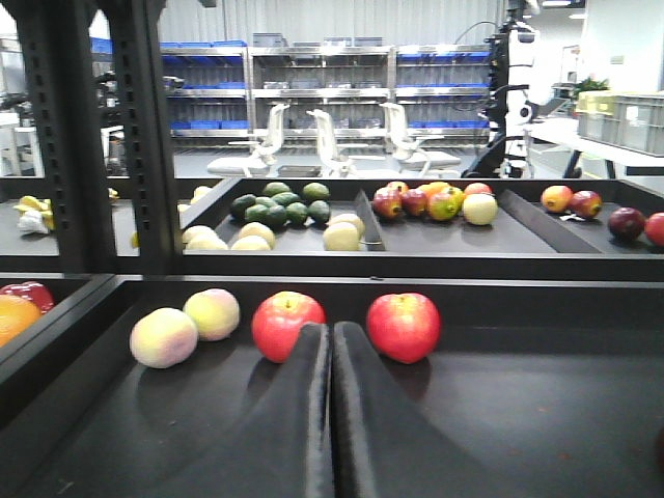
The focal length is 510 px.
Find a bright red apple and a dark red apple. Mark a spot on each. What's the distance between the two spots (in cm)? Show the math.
Bright red apple: at (656, 222), depth ≈ 111.6 cm
Dark red apple: at (626, 220), depth ≈ 115.5 cm
Gap in the image plane ≈ 4.3 cm
Depth gap = 115.5 - 111.6 = 3.9 cm
Total distance = √(gap in the image plane² + depth gap²) = √(4.3² + 3.9²) = 5.8 cm
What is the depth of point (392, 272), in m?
0.89
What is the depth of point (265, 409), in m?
0.08
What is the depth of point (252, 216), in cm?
128.8
